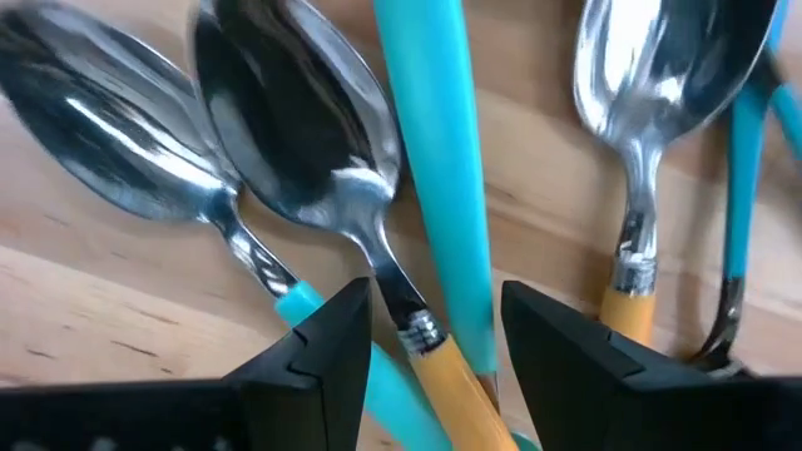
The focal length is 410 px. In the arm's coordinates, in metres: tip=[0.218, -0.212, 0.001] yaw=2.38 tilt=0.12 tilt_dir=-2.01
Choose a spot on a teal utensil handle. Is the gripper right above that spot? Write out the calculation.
Teal utensil handle: at (396, 402)
Spot straight below the gripper: (448, 293)
Gap right in the picture ≈ -0.013 m
Gap up in the picture ≈ -0.025 m
Picture right, in the arm's axes = (cos(yaw), sin(yaw)) = (cos(2.38), sin(2.38)) = (-0.724, 0.690)
Picture up, in the arm's axes = (-sin(yaw), cos(yaw)) = (-0.690, -0.724)
Move = gap right · picture right + gap up · picture up = -0.013 · (-0.724, 0.690) + (-0.025) · (-0.690, -0.724) = (0.027, 0.009) m
Target = tip + move = (0.218, -0.212) + (0.027, 0.009) = (0.245, -0.203) m
Distance to move = √(0.027² + 0.009²) = 0.028 m
Lined up (within 0.02 m)? 0.028 ≥ 0.02, so no
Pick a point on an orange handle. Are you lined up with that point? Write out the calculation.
Orange handle: at (478, 431)
Spot straight below the gripper: (448, 293)
Gap right in the picture ≈ 0.008 m
Gap up in the picture ≈ -0.028 m
Picture right, in the arm's axes = (cos(yaw), sin(yaw)) = (cos(2.38), sin(2.38)) = (-0.724, 0.690)
Picture up, in the arm's axes = (-sin(yaw), cos(yaw)) = (-0.690, -0.724)
Move = gap right · picture right + gap up · picture up = 0.008 · (-0.724, 0.690) + (-0.028) · (-0.690, -0.724) = (0.014, 0.026) m
Target = tip + move = (0.218, -0.212) + (0.014, 0.026) = (0.232, -0.186) m
Distance to move = √(0.014² + 0.026²) = 0.030 m
Lined up (within 0.02 m)? 0.030 ≥ 0.02, so no
